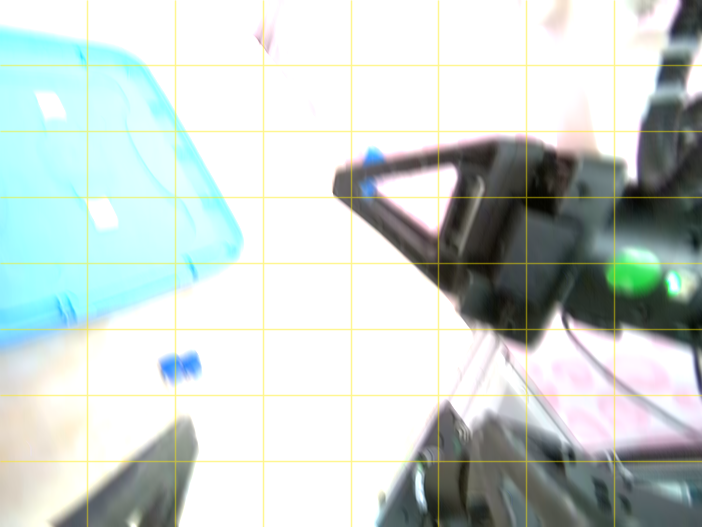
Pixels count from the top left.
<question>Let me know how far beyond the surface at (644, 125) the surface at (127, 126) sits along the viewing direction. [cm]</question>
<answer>~23.0cm</answer>
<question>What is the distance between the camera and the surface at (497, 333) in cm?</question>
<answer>~11.8cm</answer>
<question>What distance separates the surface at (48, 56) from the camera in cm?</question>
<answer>~32.8cm</answer>
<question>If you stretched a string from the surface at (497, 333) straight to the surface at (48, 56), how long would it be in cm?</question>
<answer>~53.1cm</answer>
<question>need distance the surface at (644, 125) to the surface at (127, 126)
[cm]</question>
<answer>~45.7cm</answer>
